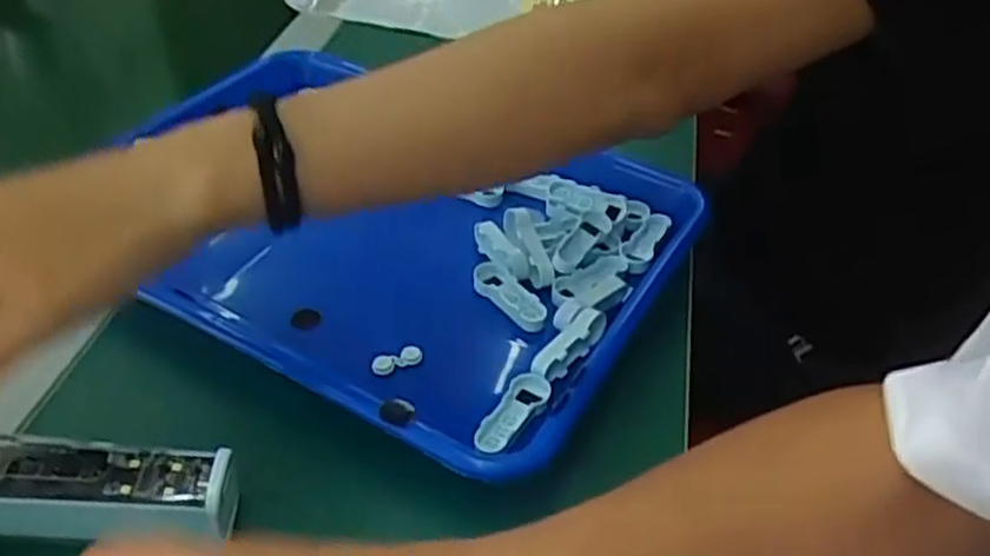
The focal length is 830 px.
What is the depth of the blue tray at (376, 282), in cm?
47.0
